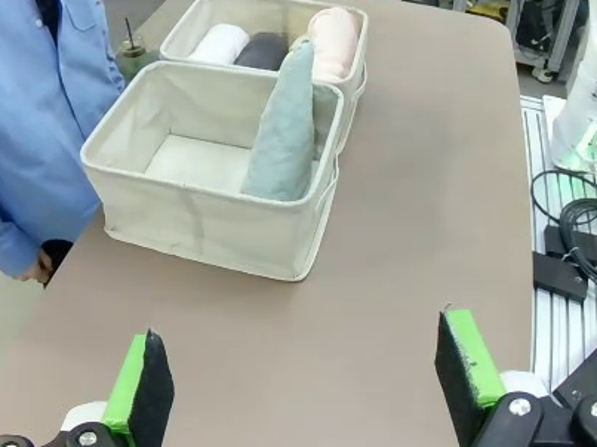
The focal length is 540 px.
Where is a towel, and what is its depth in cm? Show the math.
Pixel: (282, 156)
Edges: (262, 115), (313, 128)
Size in the image = √((313 − 262)² + (128 − 115)²) = 53 px
Actual size ≈ 6.4 cm
Distance from the camera = focal length × actual size / size in the image = 540 × 6.4 / 53 = 65.2 cm
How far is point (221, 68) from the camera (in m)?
0.715
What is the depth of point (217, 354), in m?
0.579
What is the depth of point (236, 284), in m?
0.643
